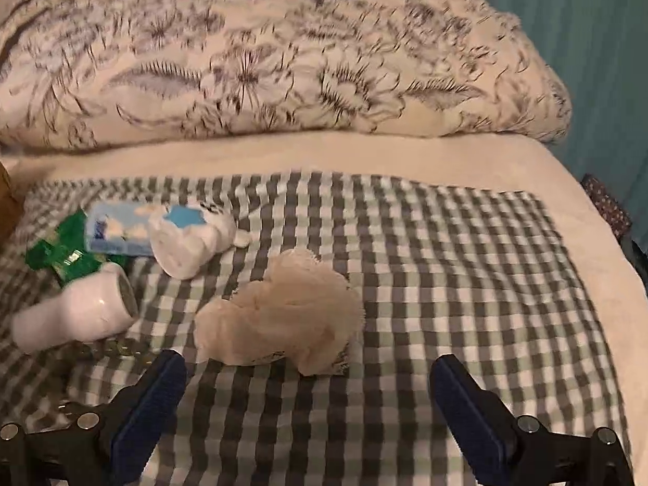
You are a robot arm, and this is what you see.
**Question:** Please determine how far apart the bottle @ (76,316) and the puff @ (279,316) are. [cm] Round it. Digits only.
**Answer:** 13

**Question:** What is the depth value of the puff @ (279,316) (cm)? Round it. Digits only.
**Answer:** 16

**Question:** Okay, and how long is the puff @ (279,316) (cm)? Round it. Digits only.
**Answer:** 9

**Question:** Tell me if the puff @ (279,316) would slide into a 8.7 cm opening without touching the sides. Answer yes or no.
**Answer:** yes

